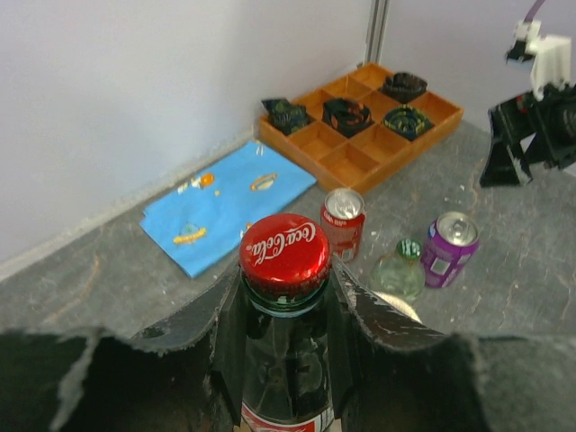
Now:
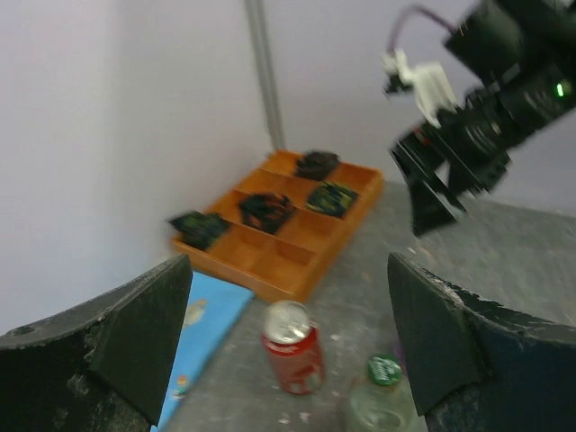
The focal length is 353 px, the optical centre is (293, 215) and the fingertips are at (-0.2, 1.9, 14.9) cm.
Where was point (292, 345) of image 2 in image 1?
[344, 220]
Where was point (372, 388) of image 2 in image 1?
[395, 261]
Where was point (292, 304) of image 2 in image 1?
[351, 193]
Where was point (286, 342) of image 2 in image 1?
[340, 217]
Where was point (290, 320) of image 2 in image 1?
[346, 203]
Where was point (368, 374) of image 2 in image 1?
[397, 250]
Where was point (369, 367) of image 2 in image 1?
[400, 245]
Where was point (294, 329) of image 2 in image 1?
[348, 210]
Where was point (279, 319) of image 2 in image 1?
[338, 199]
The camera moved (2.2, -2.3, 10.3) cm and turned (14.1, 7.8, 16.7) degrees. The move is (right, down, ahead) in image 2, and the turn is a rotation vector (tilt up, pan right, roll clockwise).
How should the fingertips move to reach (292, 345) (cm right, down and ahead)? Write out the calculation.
Match in image 1: (344, 220)
Lens distortion: small
Corrected for the turn = (344, 220) rotated by (-14.1, -7.8, -16.7) degrees = (309, 299)
Shift in y = 299 - 345 = -46 px
Pixels from centre = 299 - 215 = 84 px
Depth = (focal length * move down - pixels from centre * move ahead) / shift = (353 * (-2.3) - 84 * 10.3) / (-46) = (-811.9 - 865.2) / (-46) = -1677.1 / (-46) = 36.5 cm
Right of the camera = (x - centre x) * depth / focal length = (292 - 293) * 36.5 / 353 = -0.1 cm
Down from the camera = (y - centre y) * depth / focal length = (345 - 215) * 36.5 / 353 = 13.4 cm
From the fingertips = (right, down, depth) - fingertips = (-0.1, 13.4, 36.5) - (-0.2, 1.9, 14.9) = (0.1, 11.5, 21.6) cm
Would closing now pinch that exact spot? no
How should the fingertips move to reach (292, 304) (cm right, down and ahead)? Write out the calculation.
Match in image 1: (351, 193)
Lens distortion: small
Corrected for the turn = (351, 193) rotated by (-14.1, -7.8, -16.7) degrees = (307, 270)
Shift in y = 270 - 304 = -34 px
Pixels from centre = 270 - 215 = 55 px
Depth = (focal length * move down - pixels from centre * move ahead) / shift = (353 * (-2.3) - 55 * 10.3) / (-34) = (-811.9 - 566.5) / (-34) = -1378.4 / (-34) = 40.5 cm
Right of the camera = (x - centre x) * depth / focal length = (292 - 293) * 40.5 / 353 = -0.1 cm
Down from the camera = (y - centre y) * depth / focal length = (304 - 215) * 40.5 / 353 = 10.2 cm
From the fingertips = (right, down, depth) - fingertips = (-0.1, 10.2, 40.5) - (-0.2, 1.9, 14.9) = (0.1, 8.3, 25.6) cm
Would closing now pinch that exact spot? no
